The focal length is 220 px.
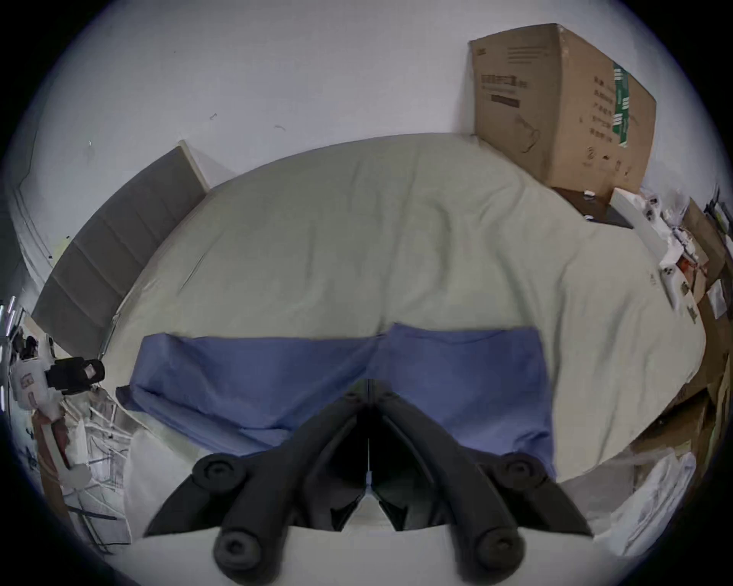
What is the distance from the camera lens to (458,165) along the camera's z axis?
51.7 centimetres

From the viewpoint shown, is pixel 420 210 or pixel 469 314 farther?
pixel 420 210

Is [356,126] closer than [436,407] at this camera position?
No

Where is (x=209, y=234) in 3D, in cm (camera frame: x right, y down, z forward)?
(-48.2, -18.1, 53.7)

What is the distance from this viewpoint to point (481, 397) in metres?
0.179

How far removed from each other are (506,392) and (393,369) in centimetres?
12.3

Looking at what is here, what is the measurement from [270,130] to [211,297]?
939 millimetres

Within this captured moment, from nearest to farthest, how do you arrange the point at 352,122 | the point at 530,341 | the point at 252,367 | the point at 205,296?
1. the point at 530,341
2. the point at 252,367
3. the point at 205,296
4. the point at 352,122

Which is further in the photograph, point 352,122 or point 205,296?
point 352,122

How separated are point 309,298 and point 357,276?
0.077m

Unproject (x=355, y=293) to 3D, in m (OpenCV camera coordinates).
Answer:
(-0.015, 0.000, 0.295)

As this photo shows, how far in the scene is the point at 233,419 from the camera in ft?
0.662

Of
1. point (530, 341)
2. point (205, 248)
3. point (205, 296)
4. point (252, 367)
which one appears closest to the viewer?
point (530, 341)

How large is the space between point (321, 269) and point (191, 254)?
1.524ft

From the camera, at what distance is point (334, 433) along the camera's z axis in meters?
0.062

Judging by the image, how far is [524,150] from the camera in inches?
18.19

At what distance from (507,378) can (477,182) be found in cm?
45.4

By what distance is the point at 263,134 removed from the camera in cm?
81.2

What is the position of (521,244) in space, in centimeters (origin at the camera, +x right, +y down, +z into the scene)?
(26.0, -8.2, 29.8)

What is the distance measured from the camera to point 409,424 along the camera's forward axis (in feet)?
0.213

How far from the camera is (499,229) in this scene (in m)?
0.327

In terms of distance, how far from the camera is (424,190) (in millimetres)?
438

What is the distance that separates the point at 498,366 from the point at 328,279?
0.835 ft
